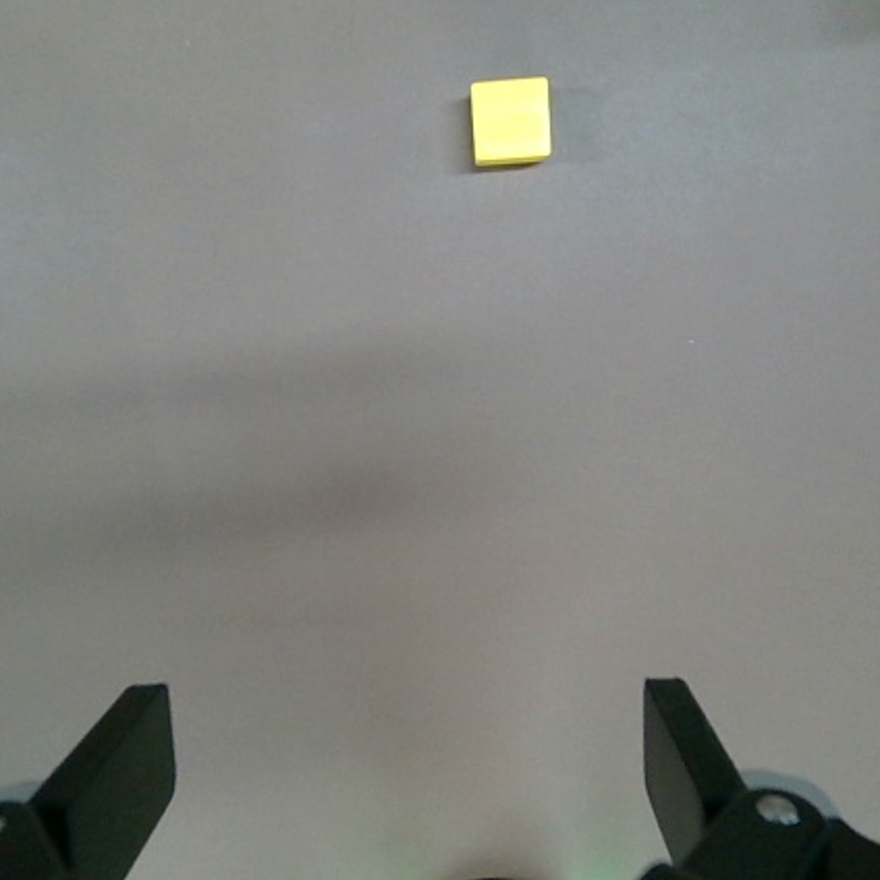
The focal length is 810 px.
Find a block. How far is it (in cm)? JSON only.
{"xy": [513, 121], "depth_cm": 51.9}
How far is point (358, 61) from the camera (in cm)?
55.8
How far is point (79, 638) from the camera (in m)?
0.653
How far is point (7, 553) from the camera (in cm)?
63.9
